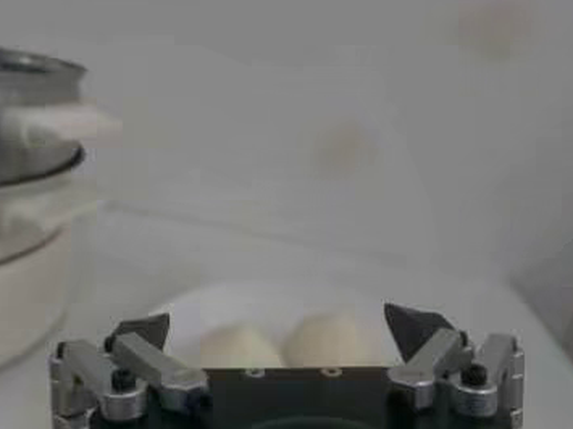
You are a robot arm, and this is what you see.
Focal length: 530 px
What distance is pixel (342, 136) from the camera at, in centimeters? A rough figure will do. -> That's 70cm.
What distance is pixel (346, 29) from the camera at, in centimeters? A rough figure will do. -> That's 67cm.
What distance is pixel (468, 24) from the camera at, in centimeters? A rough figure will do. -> That's 65cm.
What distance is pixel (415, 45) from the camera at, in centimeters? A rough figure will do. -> That's 66cm.
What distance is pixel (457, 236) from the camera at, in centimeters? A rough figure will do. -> That's 71cm.
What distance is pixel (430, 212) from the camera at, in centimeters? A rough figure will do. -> That's 71cm.
